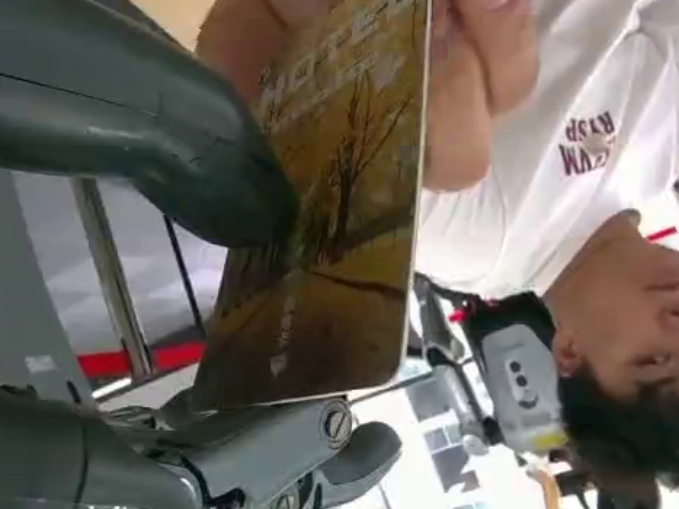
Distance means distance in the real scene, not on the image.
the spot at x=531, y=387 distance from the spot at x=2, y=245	1.37 m
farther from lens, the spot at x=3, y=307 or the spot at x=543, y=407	the spot at x=543, y=407
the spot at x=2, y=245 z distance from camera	1.16 m
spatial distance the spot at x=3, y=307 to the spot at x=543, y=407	1.36 m
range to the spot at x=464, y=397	2.03 m
